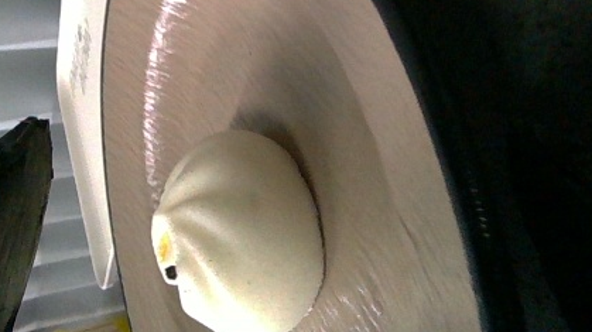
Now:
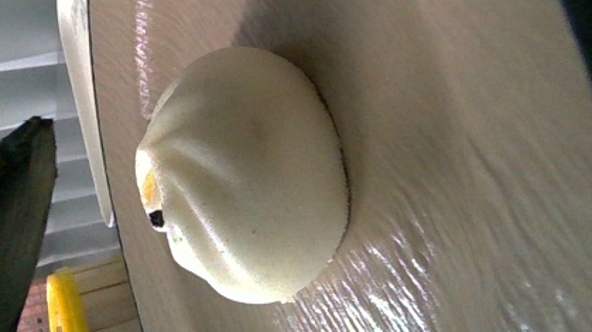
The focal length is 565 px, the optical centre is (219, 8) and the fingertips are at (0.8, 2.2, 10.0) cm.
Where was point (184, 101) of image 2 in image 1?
[193, 175]
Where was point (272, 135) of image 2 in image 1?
[264, 205]
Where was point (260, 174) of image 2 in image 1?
[255, 236]
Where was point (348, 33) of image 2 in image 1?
[321, 124]
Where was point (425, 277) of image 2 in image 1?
[381, 319]
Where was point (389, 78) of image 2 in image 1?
[351, 163]
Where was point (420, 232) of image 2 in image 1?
[377, 283]
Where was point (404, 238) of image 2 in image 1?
[366, 288]
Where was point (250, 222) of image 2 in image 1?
[246, 275]
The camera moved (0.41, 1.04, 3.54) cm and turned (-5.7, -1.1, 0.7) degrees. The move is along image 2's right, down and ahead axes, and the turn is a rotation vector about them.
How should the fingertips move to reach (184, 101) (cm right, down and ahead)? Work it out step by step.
In image 1: (193, 175)
Lens distortion: small
Corrected for the turn = (193, 175) rotated by (5.7, 1.1, -0.7) degrees = (206, 116)
Parallax in x = 206 - 184 = 22 px
Pixels from centre = 206 - 219 = -13 px
Depth = (focal length * move right - pixels from centre * move ahead) / parallax = (565 * 0.41 - (-13) * 3.54) / 22 = (231.65 - (-46.02)) / 22 = 277.67 / 22 = 12.6 cm
Right of the camera = (x - centre x) * depth / focal length = (184 - 219) * 12.6 / 565 = -0.8 cm
Down from the camera = (y - centre y) * depth / focal length = (101 - 8) * 12.6 / 565 = 2.1 cm
Offset = (right, down, depth) - fingertips = (-0.8, 2.1, 12.6) - (0.8, 2.2, 10.0) = (-1.6, -0.1, 2.6) cm
If I closed now, would that point be between the fingertips? no
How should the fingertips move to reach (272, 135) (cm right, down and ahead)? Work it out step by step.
In image 1: (264, 205)
Lens distortion: small
Corrected for the turn = (264, 205) rotated by (5.7, 1.1, -0.7) degrees = (275, 144)
Parallax in y = 144 - 135 = 9 px, too small to triangulate
Depth by eye ~ 11.5 cm
Right of the camera = (x - centre x) * depth / focal length = (272 - 219) * 11.5 / 565 = 1.1 cm
Down from the camera = (y - centre y) * depth / focal length = (135 - 8) * 11.5 / 565 = 2.6 cm
Offset = (right, down, depth) - fingertips = (1.1, 2.6, 11.5) - (0.8, 2.2, 10.0) = (0.3, 0.4, 1.5) cm
If I closed now, would that point be between the fingertips? maybe
